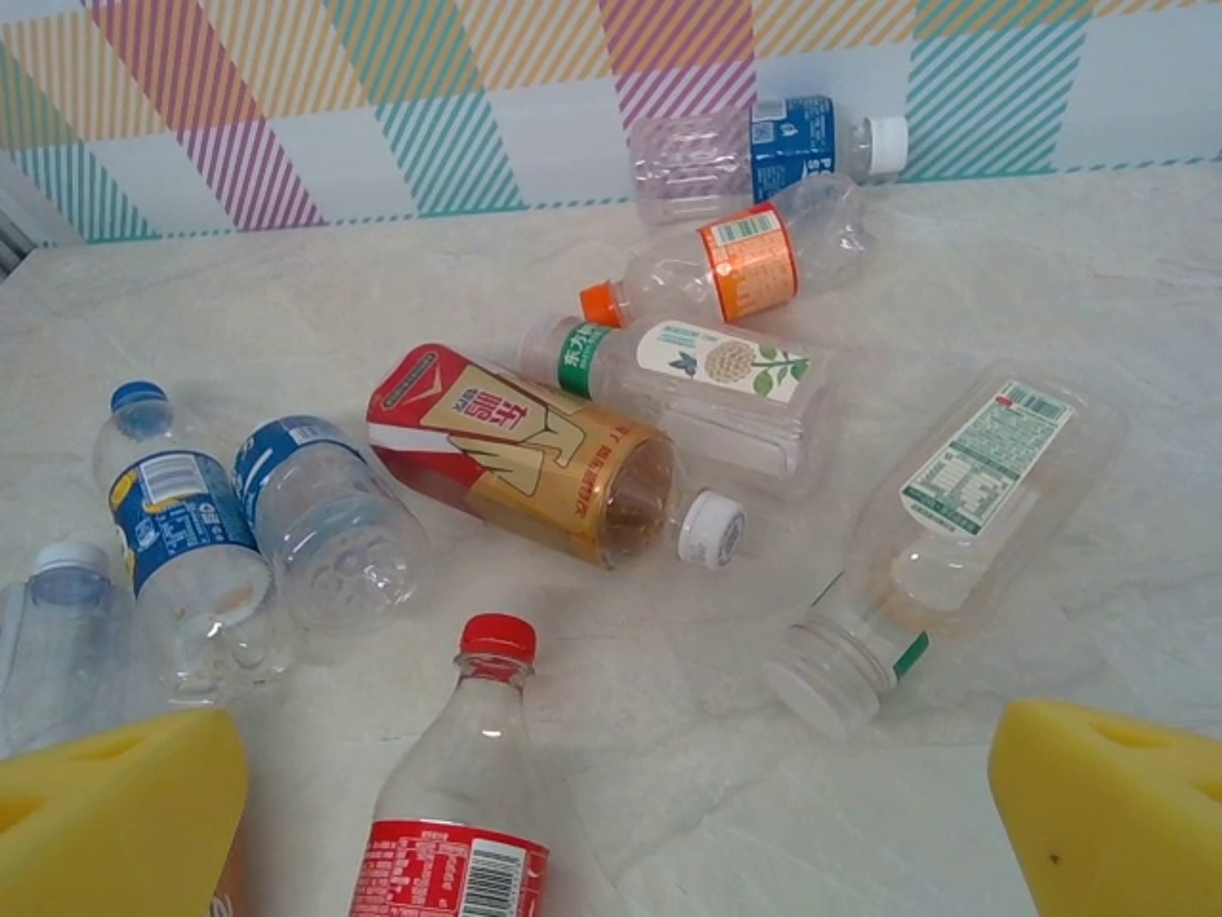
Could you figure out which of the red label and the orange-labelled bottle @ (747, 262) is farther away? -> The orange-labelled bottle is more distant.
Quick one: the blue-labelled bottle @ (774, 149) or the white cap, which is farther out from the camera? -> That would be the blue-labelled bottle.
